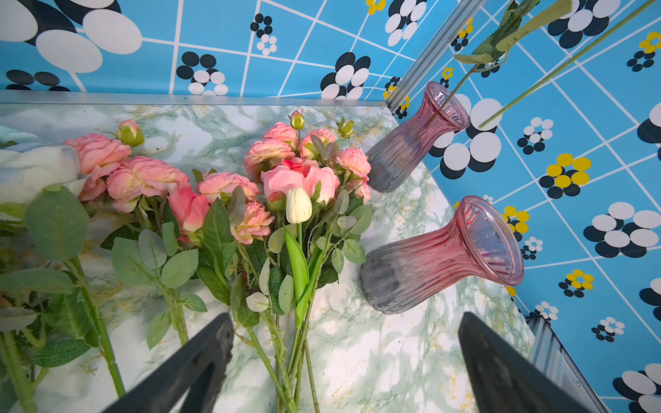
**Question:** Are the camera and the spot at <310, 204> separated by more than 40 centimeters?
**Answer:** No.

